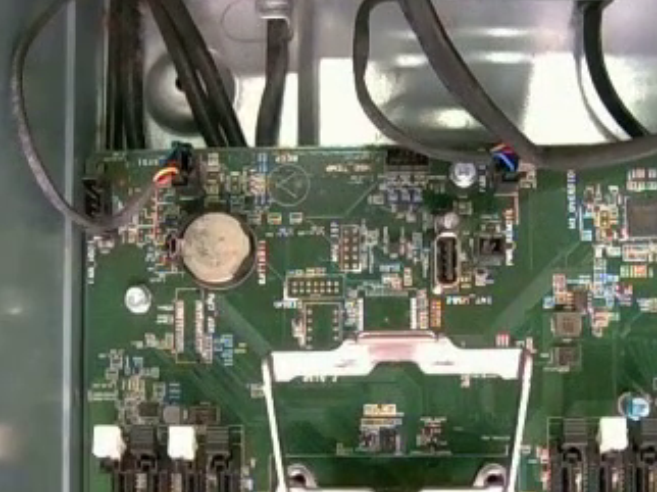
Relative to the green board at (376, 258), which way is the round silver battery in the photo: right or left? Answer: left
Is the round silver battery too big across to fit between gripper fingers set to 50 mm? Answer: no
